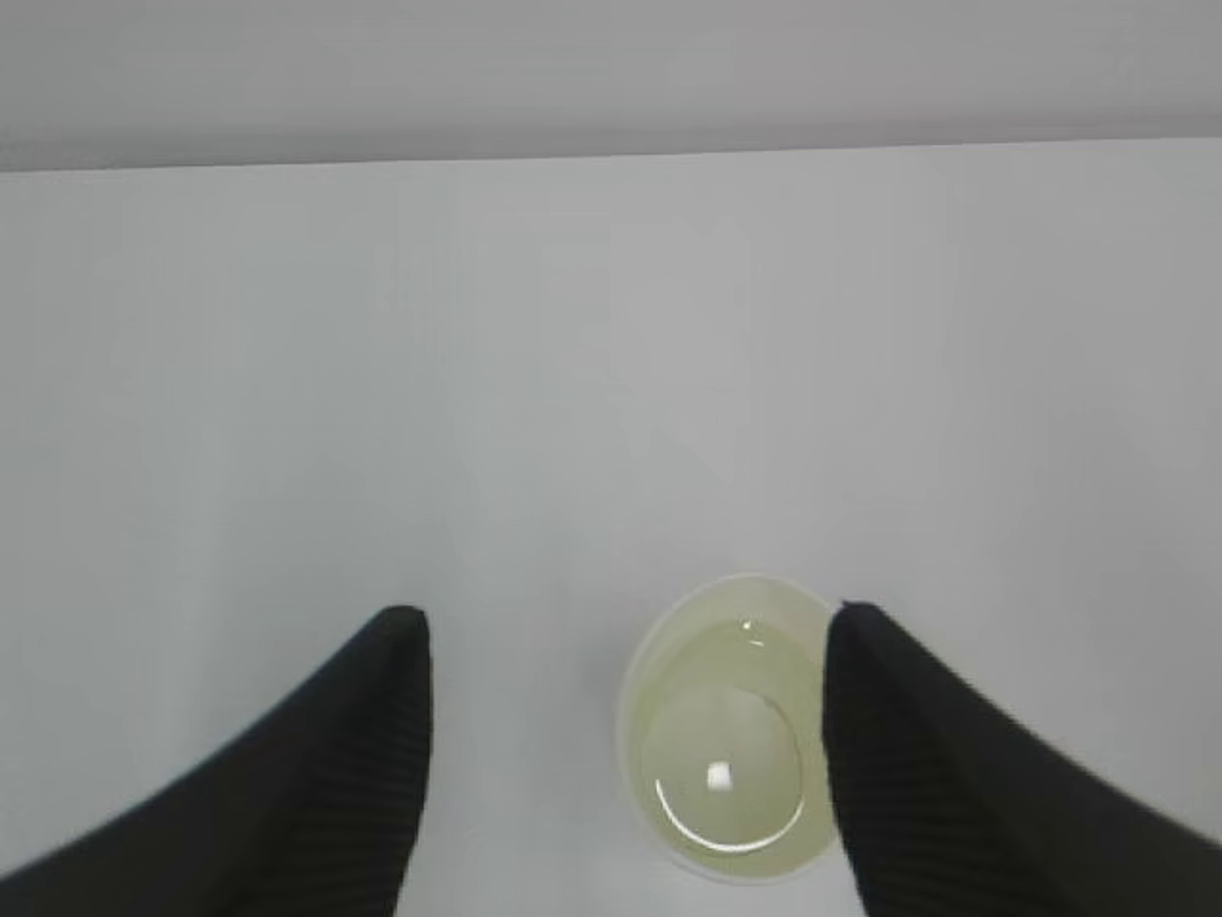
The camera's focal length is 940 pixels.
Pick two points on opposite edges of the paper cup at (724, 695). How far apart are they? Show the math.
Physical size ≈ 7.4 cm
Endpoints: (722, 582), (728, 876)
Apparent size = √((728 - 722)² + (876 - 582)²) = 294 px
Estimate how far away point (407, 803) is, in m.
0.11
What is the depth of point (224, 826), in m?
0.07
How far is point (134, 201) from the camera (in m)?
0.45
